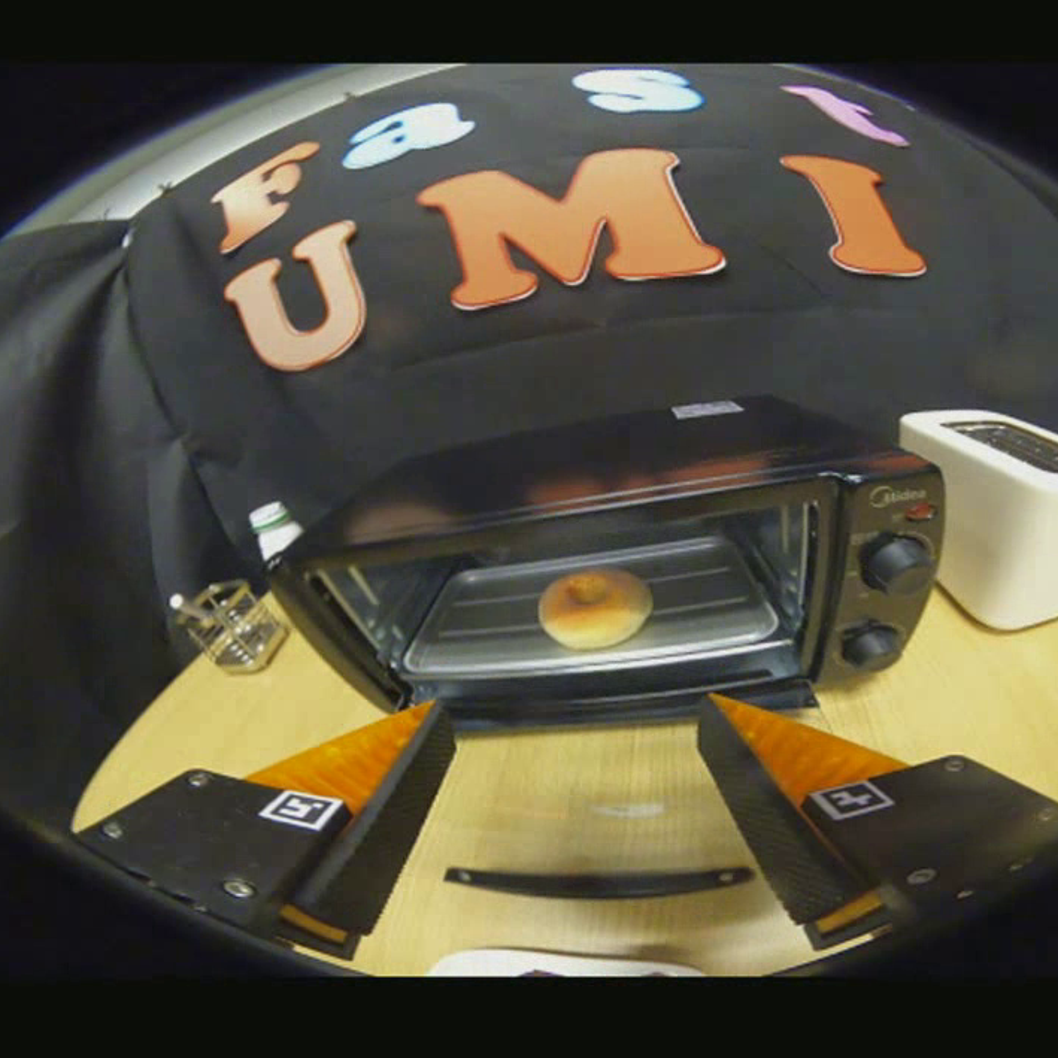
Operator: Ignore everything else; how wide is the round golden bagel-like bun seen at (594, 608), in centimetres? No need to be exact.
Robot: 7 centimetres.
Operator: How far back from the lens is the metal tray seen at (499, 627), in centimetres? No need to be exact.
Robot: 33 centimetres.
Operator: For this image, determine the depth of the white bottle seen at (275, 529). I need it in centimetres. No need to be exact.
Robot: 40 centimetres.
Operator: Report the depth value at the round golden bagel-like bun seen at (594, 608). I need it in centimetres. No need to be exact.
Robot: 30 centimetres.
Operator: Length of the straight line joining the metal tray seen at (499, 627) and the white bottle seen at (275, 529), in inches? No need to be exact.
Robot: 10 inches.
